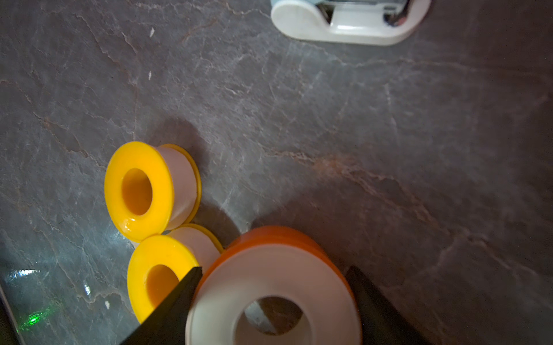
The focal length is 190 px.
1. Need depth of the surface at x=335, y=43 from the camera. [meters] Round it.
About 0.10 m.
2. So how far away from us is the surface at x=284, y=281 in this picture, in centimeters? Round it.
Depth: 7 cm.
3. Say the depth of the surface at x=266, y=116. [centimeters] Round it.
Around 11 cm.
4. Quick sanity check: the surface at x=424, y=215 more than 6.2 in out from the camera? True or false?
false
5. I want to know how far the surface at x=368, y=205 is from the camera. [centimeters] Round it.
Its depth is about 10 cm.
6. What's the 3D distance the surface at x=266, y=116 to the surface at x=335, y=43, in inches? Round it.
Roughly 2 in in a straight line.
